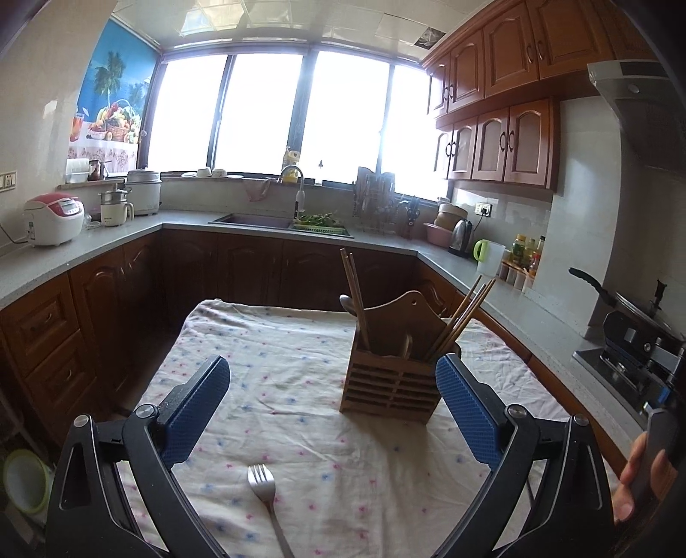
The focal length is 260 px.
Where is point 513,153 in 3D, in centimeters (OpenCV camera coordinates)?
(85.7, -60.0, 90.8)

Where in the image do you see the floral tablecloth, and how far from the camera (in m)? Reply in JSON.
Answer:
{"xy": [278, 344], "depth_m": 0.507}

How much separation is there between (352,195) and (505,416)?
6.074 ft

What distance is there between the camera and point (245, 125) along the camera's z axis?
1756mm

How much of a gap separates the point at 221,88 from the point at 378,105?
129.1 centimetres

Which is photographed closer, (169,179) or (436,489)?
(436,489)

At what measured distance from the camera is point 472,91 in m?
1.01

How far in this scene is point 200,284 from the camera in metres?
1.37

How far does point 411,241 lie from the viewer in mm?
1631

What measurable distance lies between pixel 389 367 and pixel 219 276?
1247 millimetres

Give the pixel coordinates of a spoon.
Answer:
[346,302]

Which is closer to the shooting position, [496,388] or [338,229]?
[496,388]

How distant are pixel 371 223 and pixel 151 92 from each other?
220.5cm

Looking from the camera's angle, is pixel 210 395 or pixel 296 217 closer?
pixel 210 395

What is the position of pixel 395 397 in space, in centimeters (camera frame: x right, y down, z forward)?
(9.4, 16.4, 34.3)

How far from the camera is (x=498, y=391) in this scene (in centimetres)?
42.5

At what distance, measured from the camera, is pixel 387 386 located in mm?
339

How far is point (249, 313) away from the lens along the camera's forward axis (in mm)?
597

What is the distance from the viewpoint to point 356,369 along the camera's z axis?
1.107 feet
